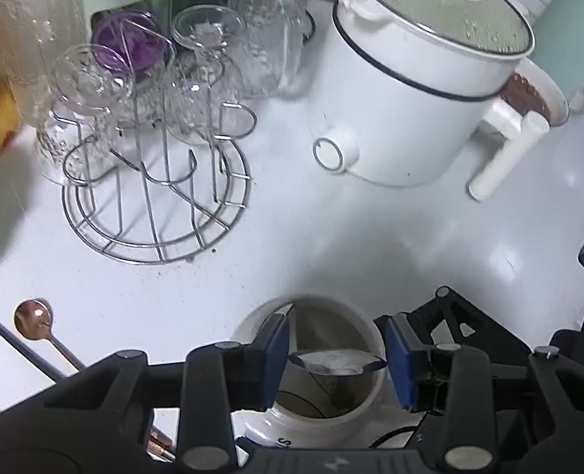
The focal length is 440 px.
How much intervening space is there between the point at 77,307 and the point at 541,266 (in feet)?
1.426

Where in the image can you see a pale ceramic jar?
(295, 374)

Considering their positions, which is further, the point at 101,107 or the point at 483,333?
the point at 101,107

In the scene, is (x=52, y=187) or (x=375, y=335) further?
(x=52, y=187)

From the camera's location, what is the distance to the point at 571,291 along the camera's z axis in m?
0.401

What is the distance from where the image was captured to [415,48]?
0.940 ft

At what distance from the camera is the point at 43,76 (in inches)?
12.82

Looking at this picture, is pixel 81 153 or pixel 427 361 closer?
pixel 427 361

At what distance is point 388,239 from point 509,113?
0.157 m

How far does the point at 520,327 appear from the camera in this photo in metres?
0.369

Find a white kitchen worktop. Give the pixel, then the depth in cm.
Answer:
[375, 229], 39.7 cm

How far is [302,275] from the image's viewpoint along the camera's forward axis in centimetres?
36.2

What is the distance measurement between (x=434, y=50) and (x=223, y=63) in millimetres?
165

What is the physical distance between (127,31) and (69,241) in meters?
0.173

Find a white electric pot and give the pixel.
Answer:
[417, 87]

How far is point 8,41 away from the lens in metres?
0.300

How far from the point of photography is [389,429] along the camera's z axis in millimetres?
307

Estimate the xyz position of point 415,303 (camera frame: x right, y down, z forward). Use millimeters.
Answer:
(104, 57, 366)

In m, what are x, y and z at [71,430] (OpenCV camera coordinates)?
(-0.039, 0.034, 0.066)

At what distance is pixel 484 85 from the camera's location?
30.9 centimetres
